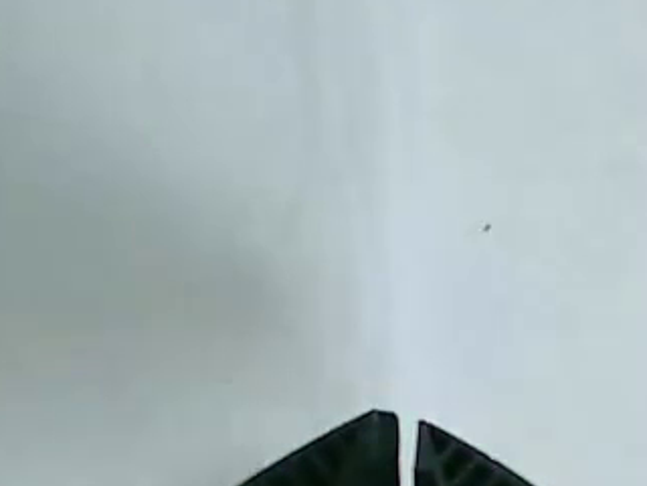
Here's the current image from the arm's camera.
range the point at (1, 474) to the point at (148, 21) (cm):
7.7
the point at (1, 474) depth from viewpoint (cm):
15.6
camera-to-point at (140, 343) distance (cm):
15.4
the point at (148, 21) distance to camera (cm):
14.9
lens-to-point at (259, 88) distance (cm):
15.0
